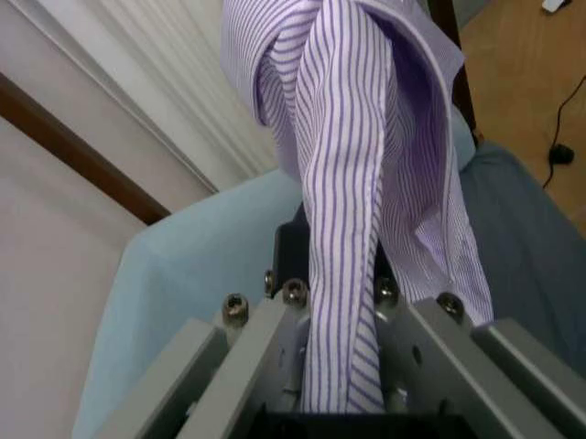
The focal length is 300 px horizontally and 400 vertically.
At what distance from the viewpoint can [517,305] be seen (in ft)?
1.458

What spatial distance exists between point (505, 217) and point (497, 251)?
0.174 ft

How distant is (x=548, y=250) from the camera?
1.491 ft

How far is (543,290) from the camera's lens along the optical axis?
435mm

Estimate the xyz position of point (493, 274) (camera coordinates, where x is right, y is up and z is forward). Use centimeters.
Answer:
(32.9, -6.5, 47.9)

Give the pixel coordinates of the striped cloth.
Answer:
[352, 228]

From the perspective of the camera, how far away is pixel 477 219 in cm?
53.0

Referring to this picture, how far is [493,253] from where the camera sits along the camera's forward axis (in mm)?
494

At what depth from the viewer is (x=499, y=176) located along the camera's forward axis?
538 mm

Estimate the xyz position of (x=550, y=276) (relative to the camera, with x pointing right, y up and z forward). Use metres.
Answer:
(0.385, -0.061, 0.438)

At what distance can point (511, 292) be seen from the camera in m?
0.456

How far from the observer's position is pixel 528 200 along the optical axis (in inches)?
19.57
